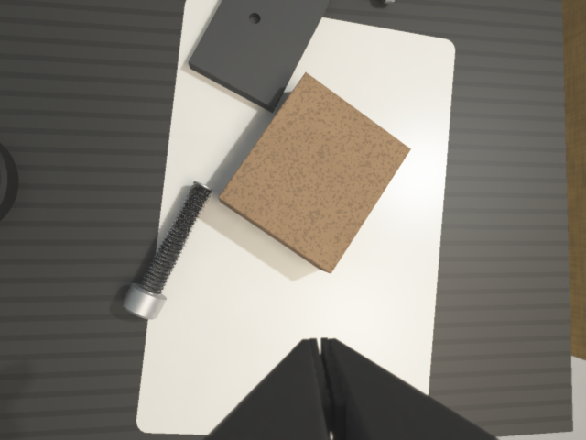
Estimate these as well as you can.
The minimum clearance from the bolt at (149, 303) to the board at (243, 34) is 89 millimeters.
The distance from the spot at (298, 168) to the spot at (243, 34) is 134 millimeters.
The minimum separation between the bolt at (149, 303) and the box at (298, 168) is 7 millimeters.
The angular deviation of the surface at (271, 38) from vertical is 90°.
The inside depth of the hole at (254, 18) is 7 millimeters.
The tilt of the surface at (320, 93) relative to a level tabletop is 0°.
